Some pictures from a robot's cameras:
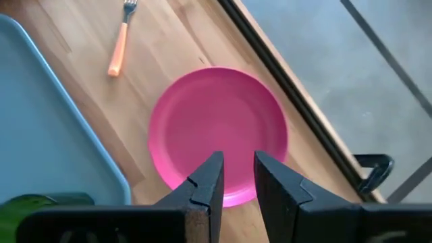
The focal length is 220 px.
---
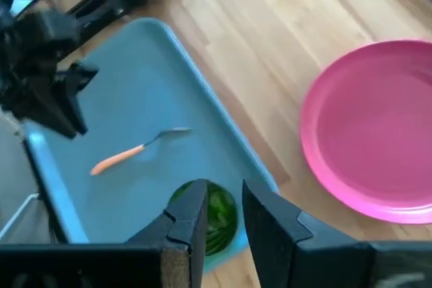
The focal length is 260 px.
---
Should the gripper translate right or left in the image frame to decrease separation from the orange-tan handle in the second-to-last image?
Left
